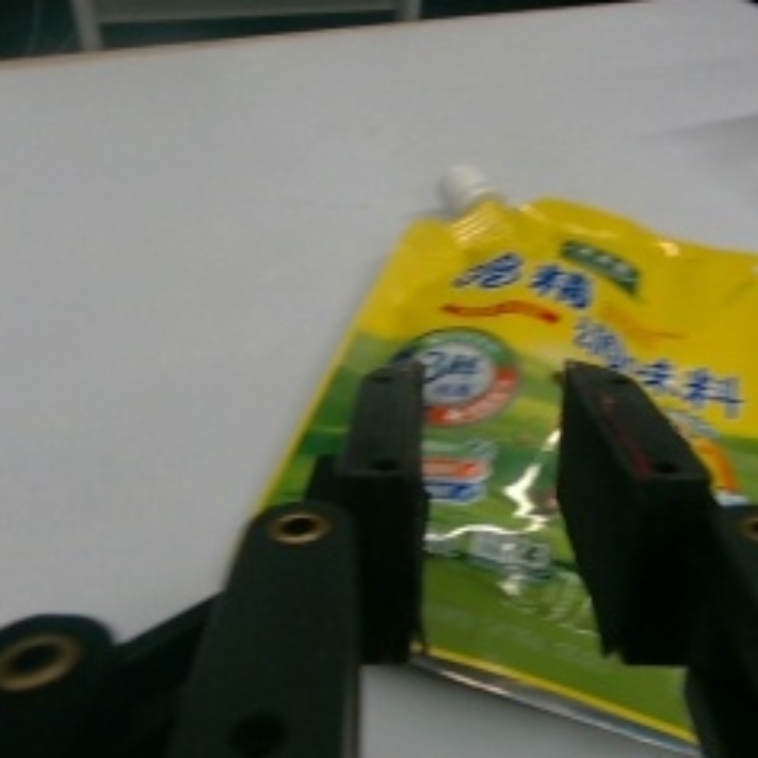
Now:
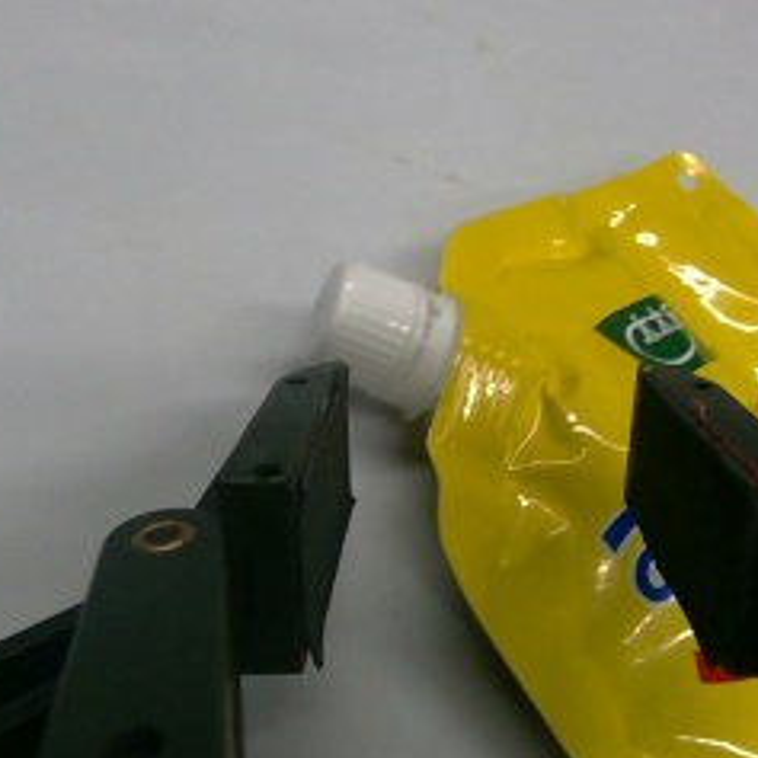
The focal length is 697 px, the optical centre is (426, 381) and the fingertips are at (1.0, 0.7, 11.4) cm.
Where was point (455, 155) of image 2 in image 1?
[365, 194]
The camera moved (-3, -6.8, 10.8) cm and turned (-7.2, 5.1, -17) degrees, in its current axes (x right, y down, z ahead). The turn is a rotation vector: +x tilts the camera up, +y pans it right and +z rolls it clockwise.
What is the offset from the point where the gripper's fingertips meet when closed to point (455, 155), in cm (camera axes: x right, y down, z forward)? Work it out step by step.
Match in image 1: (365, 194)
Lens distortion: small
With the camera's turn undone = (365, 194) rotated by (7.2, -5.1, 17) degrees = (373, 76)
Parallax in x = 373 − 455 = -82 px
Pixels from centre = 373 − 426 = -53 px
Depth = (focal length × move right − pixels from centre × move ahead) ÷ parallax = (697 × (-3) − (-53) × 10.8) ÷ (-82) = (-2091 − (-572.4)) ÷ (-82) = -1518.6 ÷ (-82) = 18.5 cm
Right of the camera = (x − centre x) × depth ÷ focal length = (455 − 426) × 18.5 ÷ 697 = 0.8 cm
Down from the camera = (y − centre y) × depth ÷ focal length = (155 − 381) × 18.5 ÷ 697 = -6.0 cm
Offset = (right, down, depth) − fingertips = (0.8, -6.0, 18.5) − (1.0, 0.7, 11.4) = (-0.2, -6.7, 7.1) cm
If I closed now, would that point be between the fingertips? no
